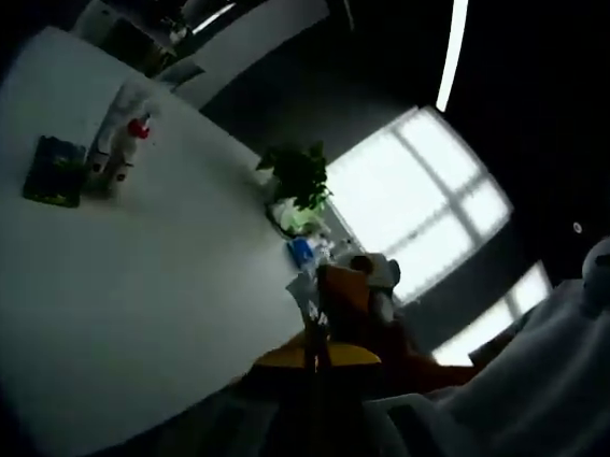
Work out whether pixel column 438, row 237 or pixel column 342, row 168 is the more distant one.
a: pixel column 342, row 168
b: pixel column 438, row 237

a: pixel column 342, row 168

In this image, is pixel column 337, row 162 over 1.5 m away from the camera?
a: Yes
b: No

a: Yes

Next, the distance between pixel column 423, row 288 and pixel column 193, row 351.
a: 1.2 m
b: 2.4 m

b: 2.4 m

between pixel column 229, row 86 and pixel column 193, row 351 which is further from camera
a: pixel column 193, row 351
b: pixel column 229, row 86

b: pixel column 229, row 86

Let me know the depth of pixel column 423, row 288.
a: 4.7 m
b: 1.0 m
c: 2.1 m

c: 2.1 m

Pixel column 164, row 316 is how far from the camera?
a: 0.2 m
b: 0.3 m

b: 0.3 m

